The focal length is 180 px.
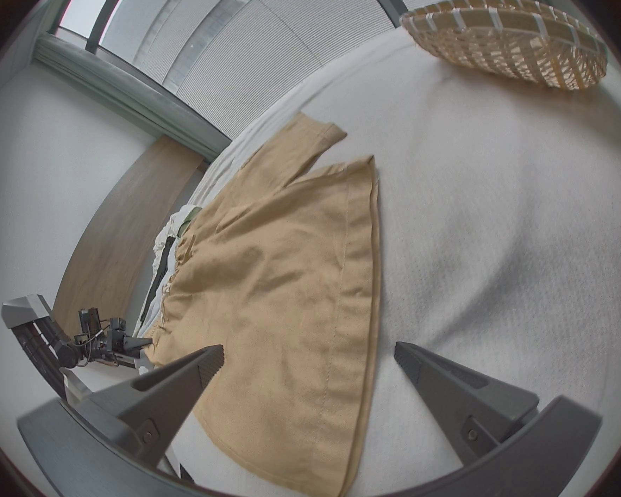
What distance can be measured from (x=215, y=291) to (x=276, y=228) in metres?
0.12

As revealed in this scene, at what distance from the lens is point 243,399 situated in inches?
4.36

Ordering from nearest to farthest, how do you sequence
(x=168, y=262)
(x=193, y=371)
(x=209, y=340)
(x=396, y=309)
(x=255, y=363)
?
(x=193, y=371), (x=396, y=309), (x=255, y=363), (x=209, y=340), (x=168, y=262)

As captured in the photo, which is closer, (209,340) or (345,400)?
(345,400)

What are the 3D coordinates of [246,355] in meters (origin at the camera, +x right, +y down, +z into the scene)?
(-0.053, 0.088, 0.131)

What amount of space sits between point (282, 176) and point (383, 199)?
0.522 ft

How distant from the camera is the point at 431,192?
0.09 meters

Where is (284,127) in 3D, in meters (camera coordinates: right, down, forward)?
(-0.055, -0.264, 0.354)

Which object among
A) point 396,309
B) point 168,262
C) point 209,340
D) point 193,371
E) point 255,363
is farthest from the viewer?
point 168,262

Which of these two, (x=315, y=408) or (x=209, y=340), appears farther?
(x=209, y=340)

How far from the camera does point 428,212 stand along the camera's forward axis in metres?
0.09

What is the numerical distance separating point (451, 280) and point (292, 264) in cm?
10.8

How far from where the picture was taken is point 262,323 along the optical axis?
0.449 feet

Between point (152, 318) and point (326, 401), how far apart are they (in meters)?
0.52

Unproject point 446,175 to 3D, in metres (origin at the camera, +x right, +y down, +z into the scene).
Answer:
(0.081, -0.044, 0.090)

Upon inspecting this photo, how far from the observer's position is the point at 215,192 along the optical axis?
542 mm

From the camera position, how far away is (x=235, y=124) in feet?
3.71

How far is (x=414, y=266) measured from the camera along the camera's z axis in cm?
8.4

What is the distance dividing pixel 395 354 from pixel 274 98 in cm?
139.4

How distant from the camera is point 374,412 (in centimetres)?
6.3

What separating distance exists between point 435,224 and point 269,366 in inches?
5.47

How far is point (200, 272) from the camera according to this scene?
0.760 feet

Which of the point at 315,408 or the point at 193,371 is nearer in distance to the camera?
the point at 193,371
